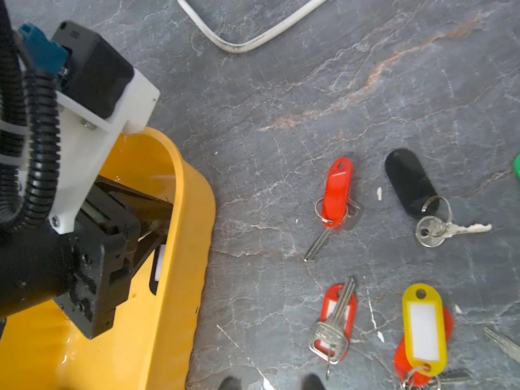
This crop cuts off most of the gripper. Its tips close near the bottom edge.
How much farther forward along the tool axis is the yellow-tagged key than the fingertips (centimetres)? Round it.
about 6 cm
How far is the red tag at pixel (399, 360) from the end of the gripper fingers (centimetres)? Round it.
about 12 cm
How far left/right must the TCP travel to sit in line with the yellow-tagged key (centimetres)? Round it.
9 cm right
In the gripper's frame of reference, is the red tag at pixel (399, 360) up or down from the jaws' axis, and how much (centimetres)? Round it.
7 cm down
